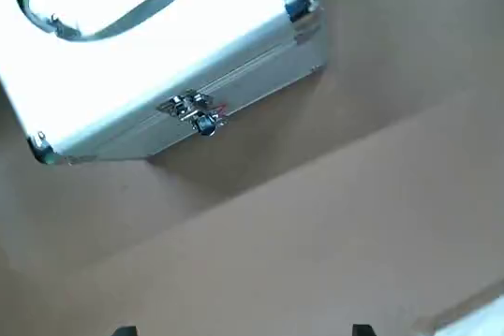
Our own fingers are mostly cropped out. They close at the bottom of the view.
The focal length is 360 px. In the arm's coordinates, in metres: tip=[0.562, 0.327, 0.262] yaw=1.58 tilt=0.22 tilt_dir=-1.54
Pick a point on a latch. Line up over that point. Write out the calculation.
Latch: at (196, 110)
Spot straight below the gripper: (310, 223)
Offset right in the picture ≈ -0.081 m
Offset up in the picture ≈ 0.111 m
Picture right, in the arm's axes = (cos(yaw), sin(yaw)) = (cos(1.58), sin(1.58)) = (-0.009, 1.000)
Picture up, in the arm's axes = (-sin(yaw), cos(yaw)) = (-1.000, -0.009)
Move = offset right × picture right + offset up × picture up = -0.081 × (-0.009, 1.000) + 0.111 × (-1.000, -0.009) = (-0.110, -0.082) m
Target = tip + move = (0.562, 0.327) + (-0.110, -0.082) = (0.452, 0.245) m
Length of the move = √((-0.110)² + (-0.082)²) = 0.137 m
Lined up before the move (within 0.02 m)? 0.137 ≥ 0.02, so no
